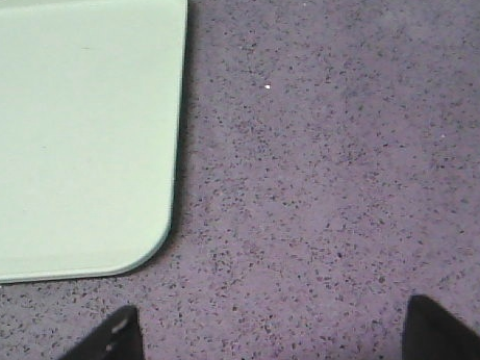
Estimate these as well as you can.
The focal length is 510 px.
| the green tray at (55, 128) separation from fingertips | 30.6 centimetres |
